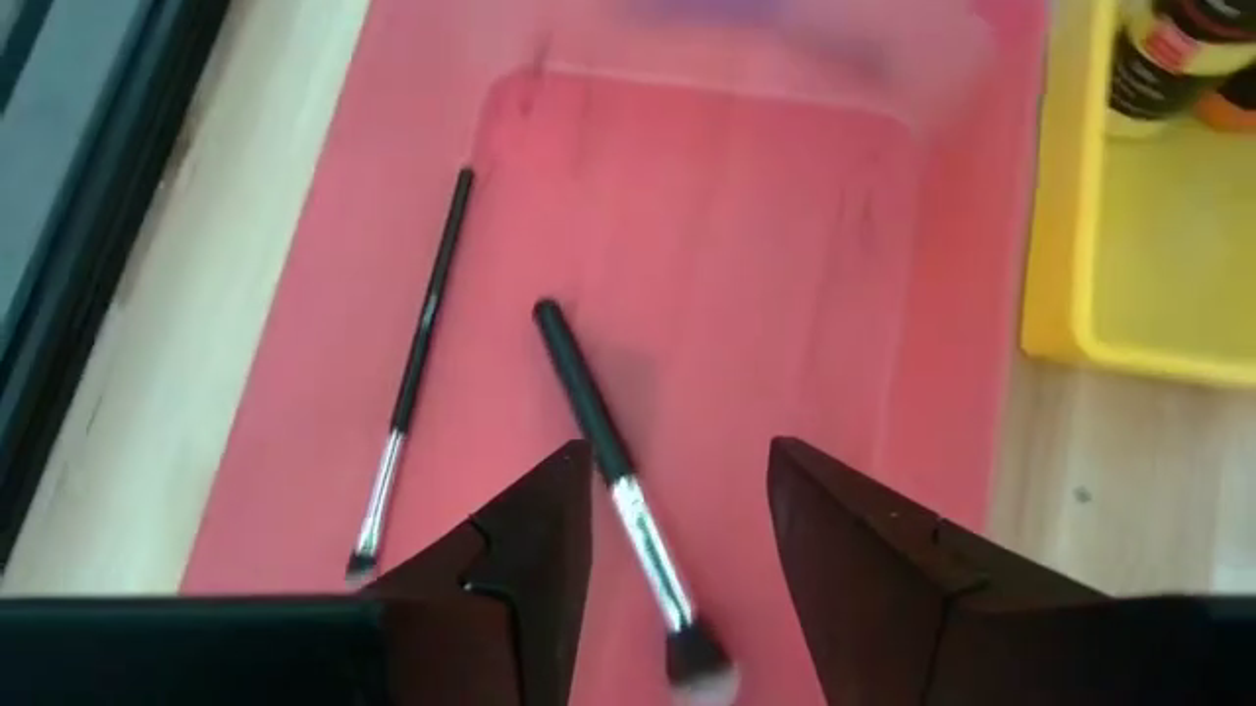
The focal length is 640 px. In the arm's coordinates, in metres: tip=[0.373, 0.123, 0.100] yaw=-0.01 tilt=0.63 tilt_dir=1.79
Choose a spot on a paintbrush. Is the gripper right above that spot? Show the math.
Paintbrush: at (709, 669)
Going straight down, the gripper lands at: (716, 497)
Offset right in the picture ~ -0.003 m
Offset up in the picture ~ -0.050 m
Picture right, in the arm's axes = (cos(yaw), sin(yaw)) = (cos(-0.01), sin(-0.01)) = (1.000, -0.010)
Picture up, in the arm's axes = (-sin(yaw), cos(yaw)) = (0.010, 1.000)
Move = offset right * picture right + offset up * picture up = -0.003 * (1.000, -0.010) + (-0.050) * (0.010, 1.000) = (-0.004, -0.050) m
Target = tip + move = (0.373, 0.123) + (-0.004, -0.050) = (0.369, 0.073) m
Length of the move = sqrt((-0.004)**2 + (-0.050)**2) = 0.050 m
Lined up (within 0.02 m)? 0.050 >= 0.02, so no
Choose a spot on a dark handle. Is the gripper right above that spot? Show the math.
Dark handle: at (574, 371)
Going straight down, the gripper lands at: (716, 497)
Offset right in the picture ~ -0.046 m
Offset up in the picture ~ 0.042 m
Picture right, in the arm's axes = (cos(yaw), sin(yaw)) = (cos(-0.01), sin(-0.01)) = (1.000, -0.010)
Picture up, in the arm's axes = (-sin(yaw), cos(yaw)) = (0.010, 1.000)
Move = offset right * picture right + offset up * picture up = -0.046 * (1.000, -0.010) + 0.042 * (0.010, 1.000) = (-0.046, 0.042) m
Target = tip + move = (0.373, 0.123) + (-0.046, 0.042) = (0.327, 0.165) m
Length of the move = sqrt((-0.046)**2 + 0.042**2) = 0.062 m
Lined up (within 0.02 m)? 0.062 >= 0.02, so no
